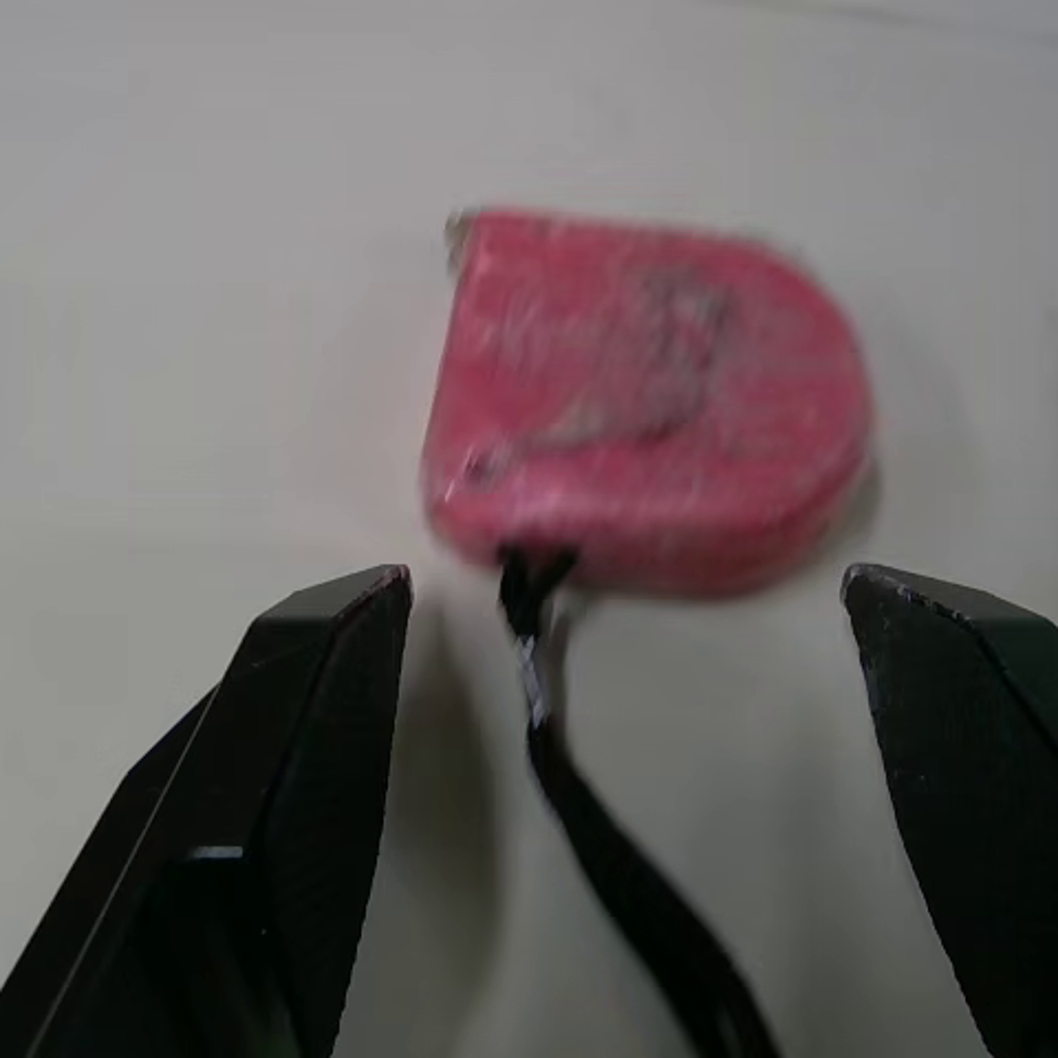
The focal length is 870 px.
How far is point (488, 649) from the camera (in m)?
0.108
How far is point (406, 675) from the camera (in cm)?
10.6
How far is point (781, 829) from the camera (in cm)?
9.2
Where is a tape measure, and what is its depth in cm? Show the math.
Position in the image: (653, 397)
Edge pixels: (436, 380), (868, 439)
Apparent span = sqrt((868 - 436)^2 + (439 - 380)^2) = 436 px
Real span ≈ 5.9 cm
Distance = focal length * real span / apparent span = 870 * 5.9 / 436 = 11.8 cm
